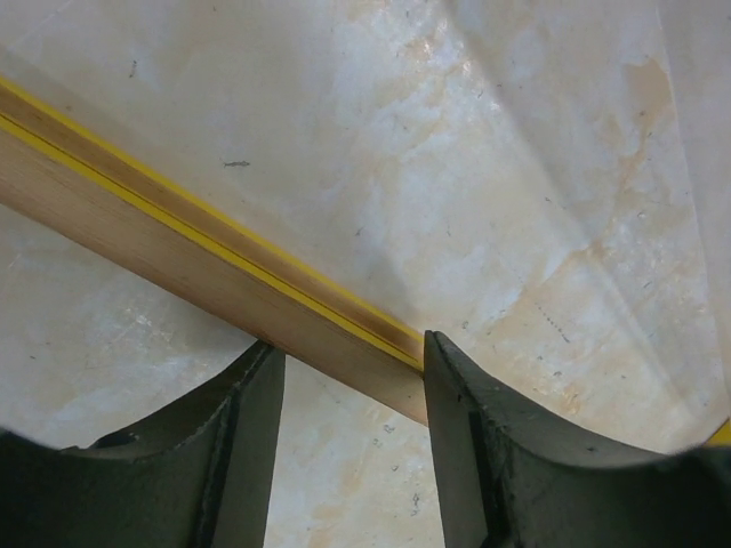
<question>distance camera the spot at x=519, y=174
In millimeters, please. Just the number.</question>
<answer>151</answer>
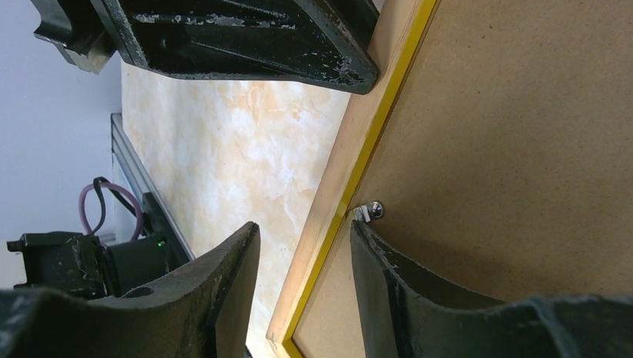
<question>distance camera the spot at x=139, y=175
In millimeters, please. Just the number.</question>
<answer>484</answer>
